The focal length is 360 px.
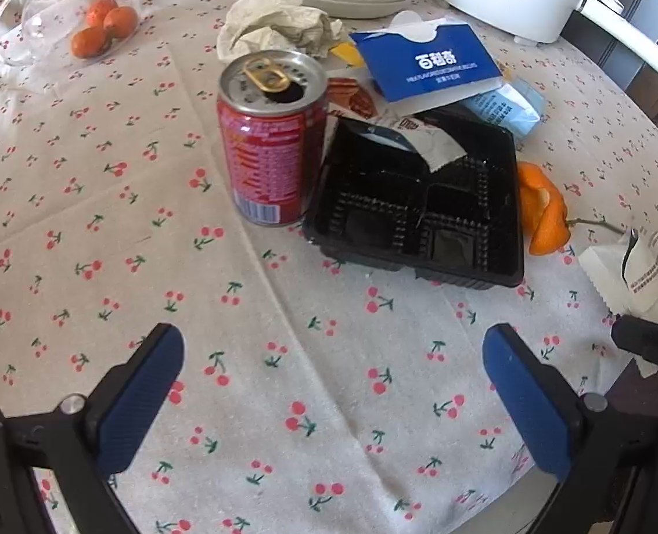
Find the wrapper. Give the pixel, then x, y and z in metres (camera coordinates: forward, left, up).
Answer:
(637, 277), at (0.132, -0.156, -0.011)

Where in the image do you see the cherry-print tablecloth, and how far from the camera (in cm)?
(115,210), 19.3 cm

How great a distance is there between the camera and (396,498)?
0.146 m

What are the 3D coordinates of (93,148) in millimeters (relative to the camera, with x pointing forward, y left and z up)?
(210, 174, 81)

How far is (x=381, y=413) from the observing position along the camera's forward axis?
0.166 metres

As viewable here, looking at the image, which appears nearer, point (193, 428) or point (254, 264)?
point (193, 428)

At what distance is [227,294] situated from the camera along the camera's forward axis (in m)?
0.182

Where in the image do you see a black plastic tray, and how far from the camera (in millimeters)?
[419, 210], 195 millimeters

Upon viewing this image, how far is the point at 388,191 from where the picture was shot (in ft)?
0.669

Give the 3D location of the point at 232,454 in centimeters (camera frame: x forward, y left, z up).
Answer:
(15.0, 4.5, -9.1)

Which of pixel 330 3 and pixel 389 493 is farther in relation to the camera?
pixel 330 3

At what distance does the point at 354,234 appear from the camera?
7.87 inches

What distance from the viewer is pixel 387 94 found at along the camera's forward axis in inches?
6.96

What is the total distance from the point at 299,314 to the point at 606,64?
683mm

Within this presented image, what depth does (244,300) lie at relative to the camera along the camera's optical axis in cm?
18.2

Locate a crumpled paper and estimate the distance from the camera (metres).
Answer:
(277, 25), 0.231 metres

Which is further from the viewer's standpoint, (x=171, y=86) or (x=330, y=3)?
(x=330, y=3)

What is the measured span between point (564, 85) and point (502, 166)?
0.806ft

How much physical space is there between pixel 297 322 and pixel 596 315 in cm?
19.2

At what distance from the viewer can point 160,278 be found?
0.181 metres

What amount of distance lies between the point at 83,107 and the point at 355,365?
0.288m

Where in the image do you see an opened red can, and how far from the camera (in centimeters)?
(270, 147), 14.2 centimeters
